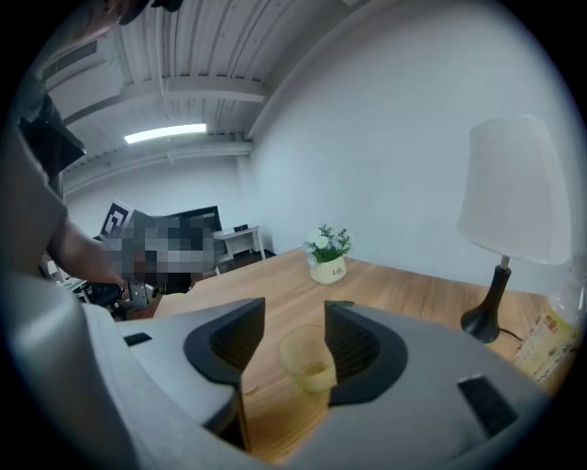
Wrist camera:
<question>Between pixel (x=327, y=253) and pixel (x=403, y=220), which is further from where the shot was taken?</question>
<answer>Pixel (x=403, y=220)</answer>
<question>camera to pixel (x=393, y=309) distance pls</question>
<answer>About 9.5 inches</answer>
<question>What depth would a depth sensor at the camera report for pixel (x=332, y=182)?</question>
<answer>About 44.3 inches</answer>
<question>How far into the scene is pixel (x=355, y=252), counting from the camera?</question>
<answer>About 44.1 inches</answer>
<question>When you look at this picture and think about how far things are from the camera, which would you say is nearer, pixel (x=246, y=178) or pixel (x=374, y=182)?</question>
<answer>Pixel (x=374, y=182)</answer>
